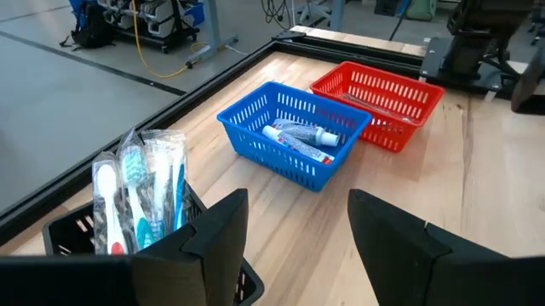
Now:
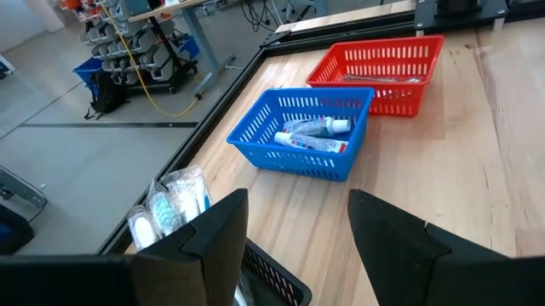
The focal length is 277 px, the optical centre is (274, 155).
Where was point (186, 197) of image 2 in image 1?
[161, 159]
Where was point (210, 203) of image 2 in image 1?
[185, 174]
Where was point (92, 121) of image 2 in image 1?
[67, 51]
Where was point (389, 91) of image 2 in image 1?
[383, 122]
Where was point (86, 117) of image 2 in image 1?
[61, 44]
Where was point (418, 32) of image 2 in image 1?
[421, 78]
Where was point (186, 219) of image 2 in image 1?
[156, 182]
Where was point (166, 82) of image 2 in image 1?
[161, 40]
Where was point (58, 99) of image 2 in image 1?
[36, 13]
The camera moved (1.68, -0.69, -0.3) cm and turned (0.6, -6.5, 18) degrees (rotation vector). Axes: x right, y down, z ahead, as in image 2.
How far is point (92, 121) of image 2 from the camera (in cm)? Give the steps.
Match in image 1: (67, 51)
Lens distortion: small
Without the rotation = (67, 51) rotated by (-0.6, 6.5, -18) degrees = (93, 121)
Disparity in x = 93 − 92 = 1 px, too small to triangulate
Depth ≈ 314.8 cm
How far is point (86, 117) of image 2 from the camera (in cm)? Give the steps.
Match in image 1: (61, 44)
Lens distortion: small
Without the rotation = (61, 44) rotated by (-0.6, 6.5, -18) degrees = (87, 117)
Disparity in x = 87 − 86 = 1 px, too small to triangulate
Depth ≈ 327.4 cm
